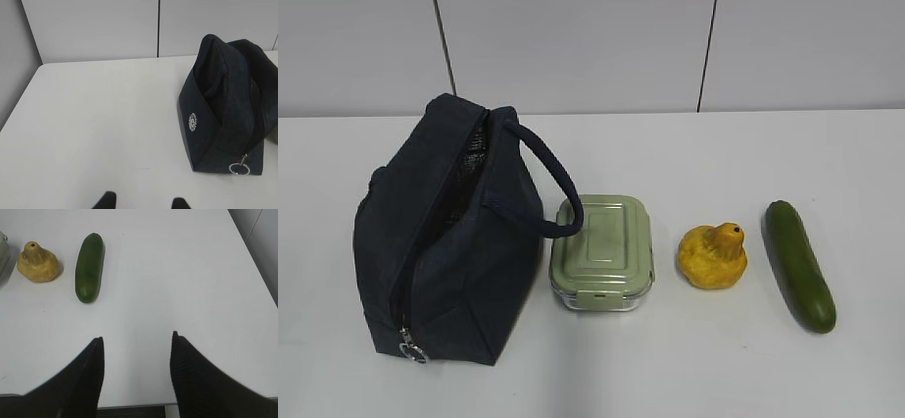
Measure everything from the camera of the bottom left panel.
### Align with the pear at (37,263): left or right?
left

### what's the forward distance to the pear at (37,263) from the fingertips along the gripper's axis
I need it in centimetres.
approx. 29.2 centimetres

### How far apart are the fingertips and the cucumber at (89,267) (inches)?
approx. 12.6 inches

